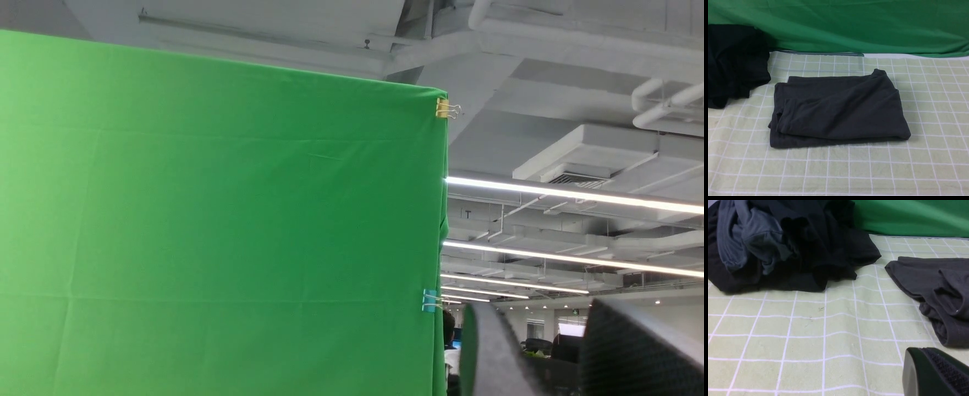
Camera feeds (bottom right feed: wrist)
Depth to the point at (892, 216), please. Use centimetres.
61.1 centimetres
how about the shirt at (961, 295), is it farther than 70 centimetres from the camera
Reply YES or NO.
NO
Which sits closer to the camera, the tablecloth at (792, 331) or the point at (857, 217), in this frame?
the tablecloth at (792, 331)
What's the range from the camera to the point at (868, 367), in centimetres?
28.6 centimetres
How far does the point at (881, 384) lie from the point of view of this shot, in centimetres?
26.8 centimetres
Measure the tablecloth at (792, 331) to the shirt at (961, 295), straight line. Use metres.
0.223 metres
